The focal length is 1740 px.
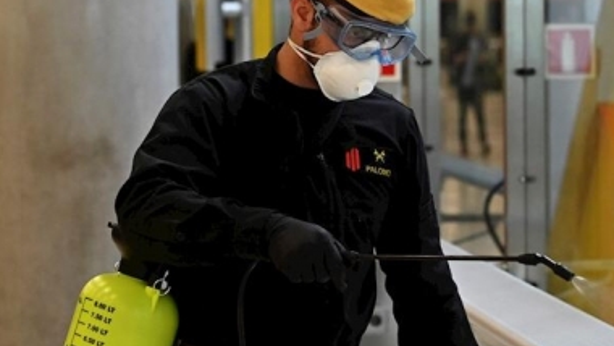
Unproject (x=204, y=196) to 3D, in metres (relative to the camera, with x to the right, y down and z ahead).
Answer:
(-0.18, 0.04, 3.07)

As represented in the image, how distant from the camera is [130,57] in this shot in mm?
6609

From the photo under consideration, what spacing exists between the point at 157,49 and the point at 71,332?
3.66 meters

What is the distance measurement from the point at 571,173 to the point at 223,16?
2.76 metres

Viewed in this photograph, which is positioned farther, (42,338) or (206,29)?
(206,29)

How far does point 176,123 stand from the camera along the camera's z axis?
124 inches

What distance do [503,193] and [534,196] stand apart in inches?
15.8

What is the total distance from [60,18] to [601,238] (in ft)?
7.29

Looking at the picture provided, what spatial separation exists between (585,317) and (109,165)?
2.79 meters

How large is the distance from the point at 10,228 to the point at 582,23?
7.57 ft

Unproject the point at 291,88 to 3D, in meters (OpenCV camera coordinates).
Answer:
(-0.03, -0.16, 3.24)

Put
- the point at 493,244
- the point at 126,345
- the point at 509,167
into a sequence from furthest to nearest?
the point at 493,244, the point at 509,167, the point at 126,345

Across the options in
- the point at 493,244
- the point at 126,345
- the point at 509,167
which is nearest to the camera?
the point at 126,345

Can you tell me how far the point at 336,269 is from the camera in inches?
111

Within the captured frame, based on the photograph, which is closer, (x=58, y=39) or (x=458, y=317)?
(x=458, y=317)

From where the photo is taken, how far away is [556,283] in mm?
6143

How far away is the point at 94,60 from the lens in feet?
21.5

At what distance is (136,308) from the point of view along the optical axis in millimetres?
3075

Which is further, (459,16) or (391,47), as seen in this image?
(459,16)

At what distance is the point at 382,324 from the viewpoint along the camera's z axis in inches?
262

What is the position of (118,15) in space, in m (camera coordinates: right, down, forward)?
(-0.72, -0.60, 6.59)

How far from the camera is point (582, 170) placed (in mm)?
5906

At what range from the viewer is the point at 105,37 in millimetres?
6577
